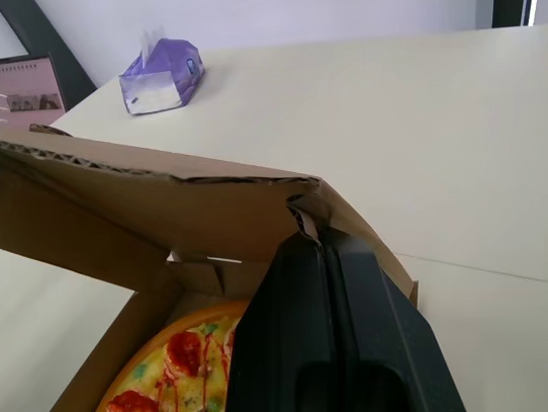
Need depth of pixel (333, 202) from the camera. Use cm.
8.5 cm
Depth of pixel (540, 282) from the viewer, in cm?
23.9 cm
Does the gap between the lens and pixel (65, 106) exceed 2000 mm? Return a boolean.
false
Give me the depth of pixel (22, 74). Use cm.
90.6 cm
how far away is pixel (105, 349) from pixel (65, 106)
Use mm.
801 mm
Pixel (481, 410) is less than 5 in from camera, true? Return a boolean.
false
